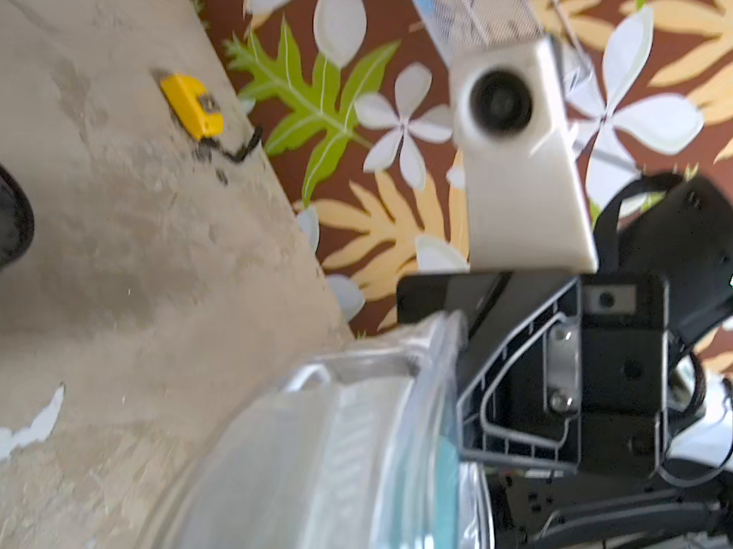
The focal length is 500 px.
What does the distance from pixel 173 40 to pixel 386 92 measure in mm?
260

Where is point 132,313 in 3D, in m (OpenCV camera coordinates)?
(-0.157, 0.027, 0.368)

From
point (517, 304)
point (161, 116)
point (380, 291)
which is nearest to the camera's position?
point (517, 304)

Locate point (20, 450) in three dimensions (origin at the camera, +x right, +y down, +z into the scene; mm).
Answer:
(-167, 82, 265)

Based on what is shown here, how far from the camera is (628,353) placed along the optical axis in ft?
0.536

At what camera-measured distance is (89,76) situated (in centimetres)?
45.0

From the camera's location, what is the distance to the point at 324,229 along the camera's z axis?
76.6 cm

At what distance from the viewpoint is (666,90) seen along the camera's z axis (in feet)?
1.973

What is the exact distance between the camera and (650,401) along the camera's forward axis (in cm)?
15.7

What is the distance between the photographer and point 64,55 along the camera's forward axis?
0.434 metres

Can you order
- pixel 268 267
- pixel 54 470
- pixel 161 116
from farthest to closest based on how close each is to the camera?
pixel 268 267 > pixel 161 116 > pixel 54 470

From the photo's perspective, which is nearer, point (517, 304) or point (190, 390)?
point (517, 304)

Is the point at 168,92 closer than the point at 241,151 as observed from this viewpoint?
Yes

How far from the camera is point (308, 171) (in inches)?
29.98

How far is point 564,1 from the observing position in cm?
62.8

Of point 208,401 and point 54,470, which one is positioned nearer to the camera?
point 54,470

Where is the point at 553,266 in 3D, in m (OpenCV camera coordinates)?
(0.068, -0.003, 0.175)

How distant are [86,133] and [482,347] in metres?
0.388

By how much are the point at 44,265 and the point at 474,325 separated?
0.947 feet

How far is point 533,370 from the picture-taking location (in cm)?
15.3

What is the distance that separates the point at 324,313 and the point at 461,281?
48.2cm

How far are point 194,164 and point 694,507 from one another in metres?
0.551

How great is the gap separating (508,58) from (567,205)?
0.164 ft
